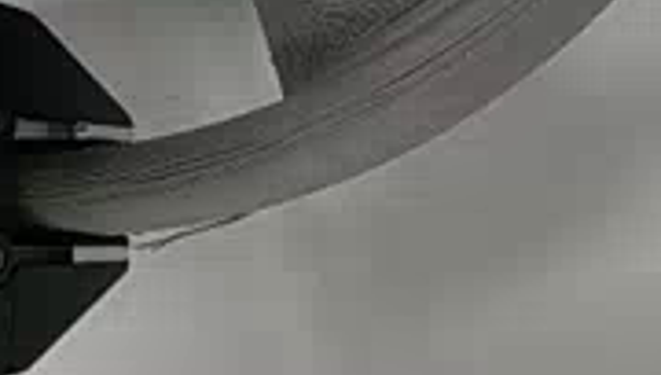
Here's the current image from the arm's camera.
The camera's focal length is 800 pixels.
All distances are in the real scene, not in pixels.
- distance from point <589, 347> to point <648, 321>: 28 mm
- Distance (point <152, 343>, point <104, 369>): 17 mm
- point <589, 347> distance from lens: 294 mm
- viewer distance to point <189, 237>: 285 mm
- real distance point <582, 284> to point <420, 193>: 73 mm
